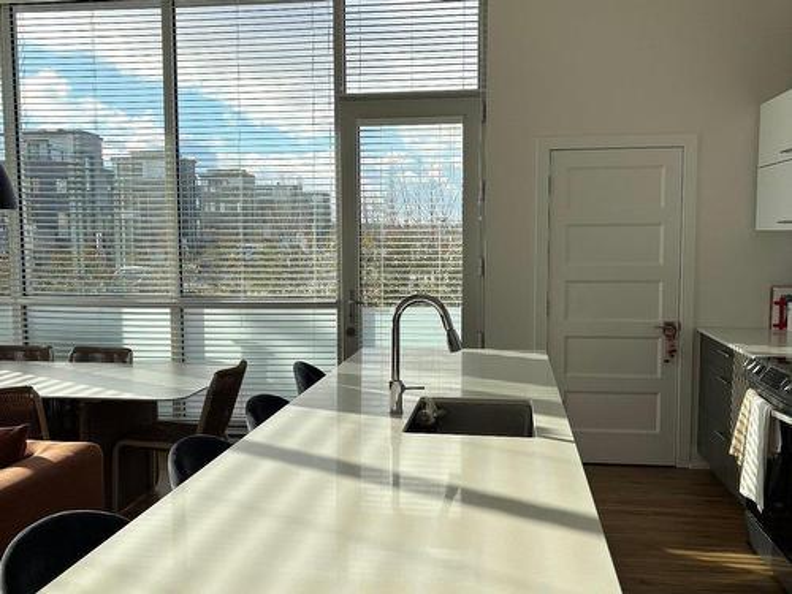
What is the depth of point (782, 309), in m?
4.520
